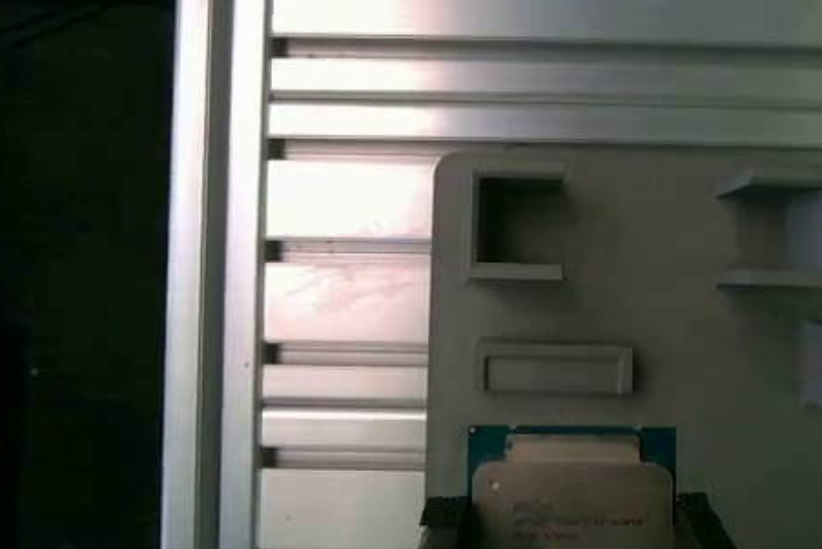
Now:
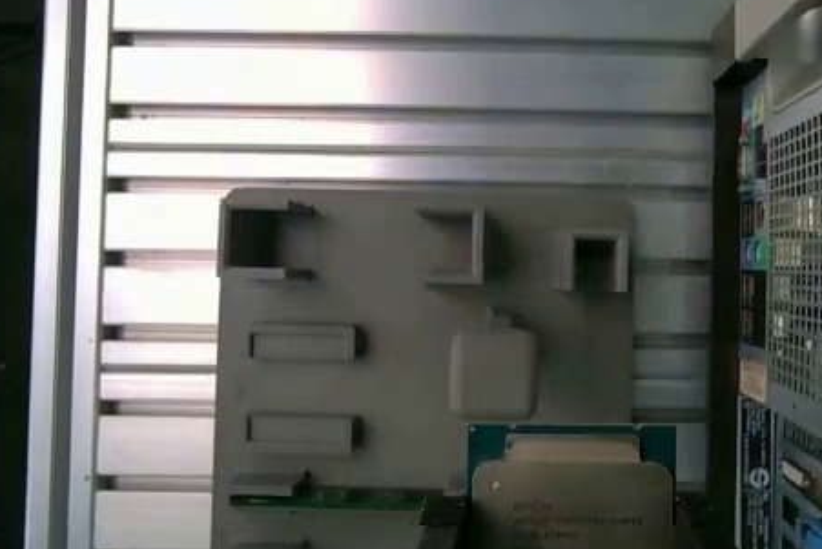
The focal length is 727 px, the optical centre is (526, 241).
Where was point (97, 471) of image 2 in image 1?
[257, 546]
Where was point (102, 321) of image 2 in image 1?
[263, 339]
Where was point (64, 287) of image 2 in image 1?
[208, 291]
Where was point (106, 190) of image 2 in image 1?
[266, 158]
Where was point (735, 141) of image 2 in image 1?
out of view
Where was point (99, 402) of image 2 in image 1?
[259, 450]
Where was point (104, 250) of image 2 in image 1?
[264, 240]
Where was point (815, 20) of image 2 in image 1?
out of view
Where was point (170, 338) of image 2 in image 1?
[354, 361]
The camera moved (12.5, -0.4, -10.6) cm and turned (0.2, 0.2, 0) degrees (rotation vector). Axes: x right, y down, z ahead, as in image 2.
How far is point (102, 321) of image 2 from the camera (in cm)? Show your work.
Match in image 1: (263, 339)
Lens distortion: small
With the camera's turn undone = (263, 339) rotated by (-0.2, -0.2, 0) degrees = (260, 342)
Parallax in x = 260 − 102 = 158 px
Pixels from centre = 260 − 526 = -266 px
Depth = (focal length × move right − pixels from centre × move ahead) ÷ parallax = (727 × 12.5 − (-266) × (-10.6)) ÷ 158 = (9087.5 − 2819.6) ÷ 158 = 6267.9 ÷ 158 = 39.7 cm
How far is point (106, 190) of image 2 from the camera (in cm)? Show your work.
Match in image 1: (266, 158)
Lens distortion: small
With the camera's turn undone = (266, 158) rotated by (-0.2, -0.2, 0) degrees = (263, 160)
Parallax in x = 263 − 106 = 157 px
Pixels from centre = 263 − 526 = -263 px
Depth = (focal length × move right − pixels from centre × move ahead) ÷ parallax = (727 × 12.5 − (-263) × (-10.6)) ÷ 157 = (9087.5 − 2787.8) ÷ 157 = 6299.7 ÷ 157 = 40.1 cm
